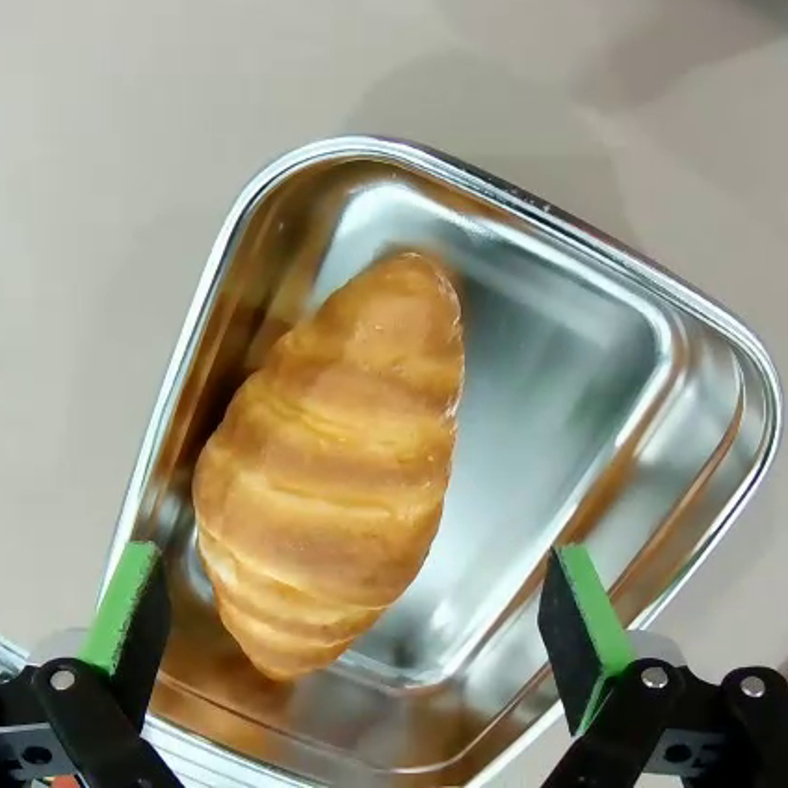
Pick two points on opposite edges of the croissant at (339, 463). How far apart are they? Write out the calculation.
Physical span: about 6.3 cm
Opposite edges: (231, 399), (439, 522)
Span in pixels = sqrt((439 - 231)^2 + (522 - 399)^2) = 242 px
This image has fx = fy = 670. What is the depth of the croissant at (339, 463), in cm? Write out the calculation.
Depth = focal length * physical span / span in pixels = 670 * 6.3 / 242 = 17.4 cm
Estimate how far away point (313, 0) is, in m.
0.16
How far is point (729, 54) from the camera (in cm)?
14.6
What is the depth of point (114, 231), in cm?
18.9
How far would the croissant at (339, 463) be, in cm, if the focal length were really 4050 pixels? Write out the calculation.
Depth = focal length * physical span / span in pixels = 4050 * 6.3 / 242 = 105.4 cm
